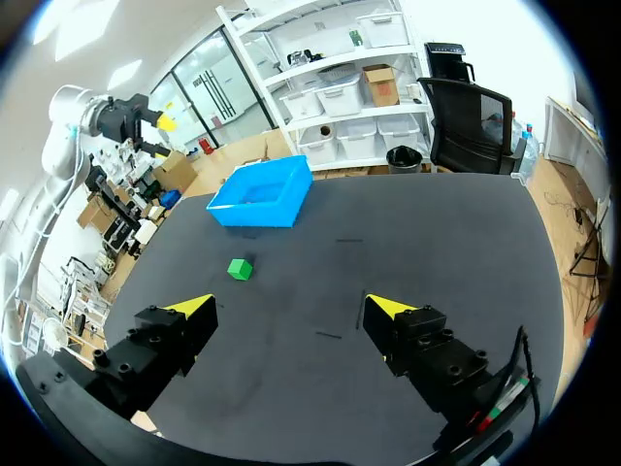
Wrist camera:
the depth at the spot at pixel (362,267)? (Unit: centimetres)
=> 29.8 cm
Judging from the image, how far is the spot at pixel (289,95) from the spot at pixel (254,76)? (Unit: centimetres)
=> 30.2 cm
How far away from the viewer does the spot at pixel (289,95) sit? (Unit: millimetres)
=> 1277 mm
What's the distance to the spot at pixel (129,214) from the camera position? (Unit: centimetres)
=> 213.5 cm
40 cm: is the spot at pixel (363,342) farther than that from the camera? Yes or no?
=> No
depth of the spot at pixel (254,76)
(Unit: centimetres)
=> 115.6 cm
